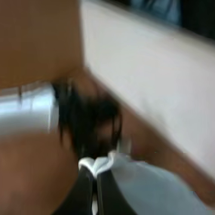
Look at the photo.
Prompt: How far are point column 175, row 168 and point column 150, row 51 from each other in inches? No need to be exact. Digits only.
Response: 16

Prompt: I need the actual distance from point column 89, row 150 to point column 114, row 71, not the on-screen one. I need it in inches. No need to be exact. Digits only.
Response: 21

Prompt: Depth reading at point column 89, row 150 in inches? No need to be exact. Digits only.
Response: 17

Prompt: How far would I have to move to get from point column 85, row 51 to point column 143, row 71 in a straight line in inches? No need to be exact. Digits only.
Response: 18

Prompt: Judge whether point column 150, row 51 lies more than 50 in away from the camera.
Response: No.

